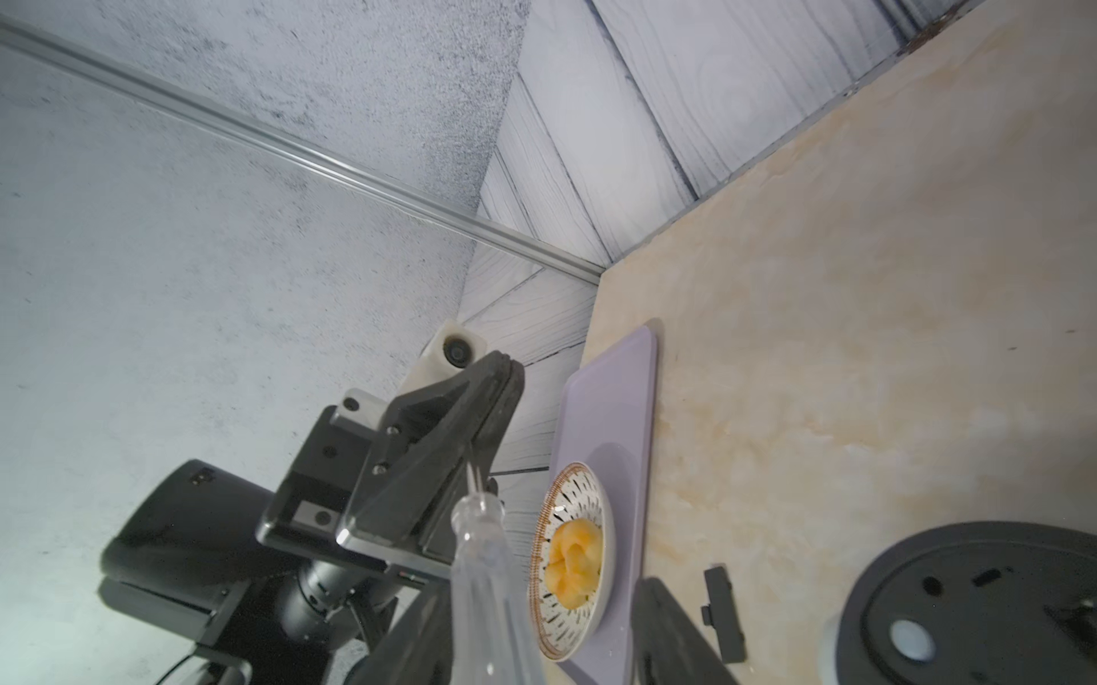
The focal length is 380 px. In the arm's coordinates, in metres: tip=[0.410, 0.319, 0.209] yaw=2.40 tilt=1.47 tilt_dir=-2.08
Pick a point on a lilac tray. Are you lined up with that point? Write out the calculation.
Lilac tray: pixel (603, 429)
Where the gripper would land if lowered straight down: (988, 668)
Offset right in the picture ≈ -0.230 m
Offset up in the picture ≈ 0.276 m
Picture right, in the arm's axes = (cos(yaw), sin(yaw)) = (cos(2.40), sin(2.40)) = (-0.737, 0.675)
Picture up, in the arm's axes = (-sin(yaw), cos(yaw)) = (-0.675, -0.737)
Move = offset right × picture right + offset up × picture up = -0.230 × (-0.737, 0.675) + 0.276 × (-0.675, -0.737) = (-0.017, -0.359) m
Goal = tip + move = (0.410, 0.319) + (-0.017, -0.359) = (0.393, -0.040) m
Distance to move = √((-0.017)² + (-0.359)²) = 0.359 m
Lined up (within 0.02 m)? 0.359 ≥ 0.02, so no
